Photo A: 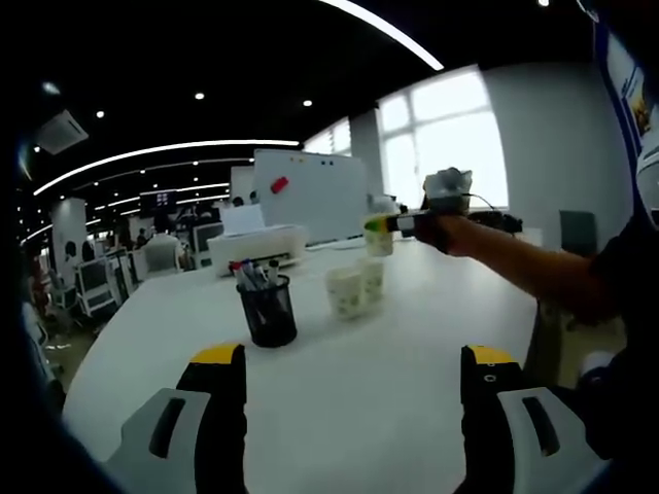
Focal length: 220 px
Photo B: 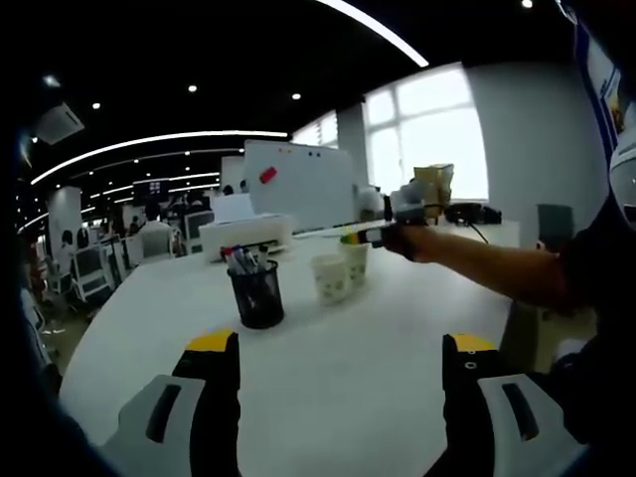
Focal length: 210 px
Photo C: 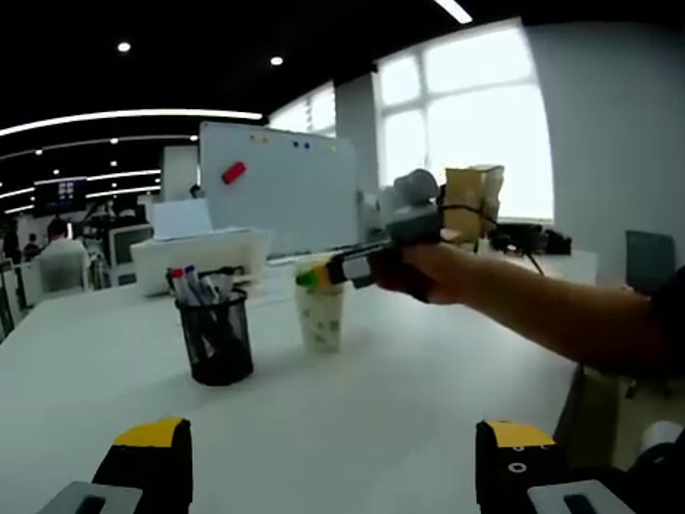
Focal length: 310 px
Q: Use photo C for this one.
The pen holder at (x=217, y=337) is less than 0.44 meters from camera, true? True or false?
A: true
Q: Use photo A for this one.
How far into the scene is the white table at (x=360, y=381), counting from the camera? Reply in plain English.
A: The white table at (x=360, y=381) sits 0.222 meters from the camera.
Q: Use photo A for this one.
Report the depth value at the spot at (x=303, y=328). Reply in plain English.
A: The spot at (x=303, y=328) is at a depth of 0.361 meters.
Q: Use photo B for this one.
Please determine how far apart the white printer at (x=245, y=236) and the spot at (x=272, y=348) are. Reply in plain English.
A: From the white printer at (x=245, y=236) to the spot at (x=272, y=348) it is 0.655 meters.
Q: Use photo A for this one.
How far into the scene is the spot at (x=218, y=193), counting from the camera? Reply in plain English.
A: The camera is separated from the spot at (x=218, y=193) by 4.946 meters.
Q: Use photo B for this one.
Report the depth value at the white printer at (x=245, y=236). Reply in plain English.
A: The estimated depth of the white printer at (x=245, y=236) from the camera is 0.823 meters.
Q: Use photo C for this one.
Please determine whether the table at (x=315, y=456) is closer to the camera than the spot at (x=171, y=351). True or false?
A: true
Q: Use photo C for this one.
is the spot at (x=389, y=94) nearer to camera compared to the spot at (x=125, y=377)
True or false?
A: false
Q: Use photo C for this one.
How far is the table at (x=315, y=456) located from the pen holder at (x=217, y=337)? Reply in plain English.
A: The table at (x=315, y=456) and the pen holder at (x=217, y=337) are 0.171 meters apart.
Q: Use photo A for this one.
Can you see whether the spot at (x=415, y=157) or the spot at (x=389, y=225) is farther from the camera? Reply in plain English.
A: When the spot at (x=415, y=157) and the spot at (x=389, y=225) are compared by camera distance, the farther is the spot at (x=415, y=157).
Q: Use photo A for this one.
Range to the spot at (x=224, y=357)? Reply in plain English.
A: Along the camera's viewing axis, the spot at (x=224, y=357) is 0.085 meters out.
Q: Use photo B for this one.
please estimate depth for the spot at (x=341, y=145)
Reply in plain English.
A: The spot at (x=341, y=145) appears at a camera distance of 3.384 meters.
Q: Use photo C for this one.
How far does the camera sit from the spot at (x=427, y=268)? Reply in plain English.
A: The distance from the camera to the spot at (x=427, y=268) is 0.327 meters.
